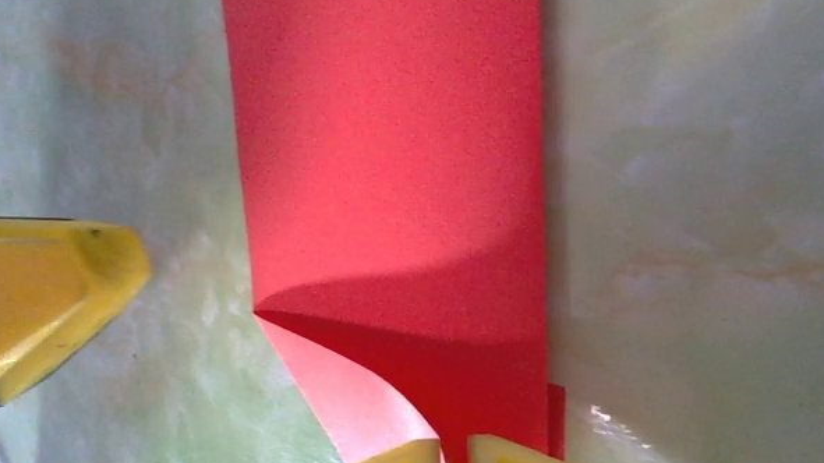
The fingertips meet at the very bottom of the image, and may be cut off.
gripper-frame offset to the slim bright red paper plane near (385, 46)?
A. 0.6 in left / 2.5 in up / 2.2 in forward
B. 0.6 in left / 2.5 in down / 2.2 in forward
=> A.
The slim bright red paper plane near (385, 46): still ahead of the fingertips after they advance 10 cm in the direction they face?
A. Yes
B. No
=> B.
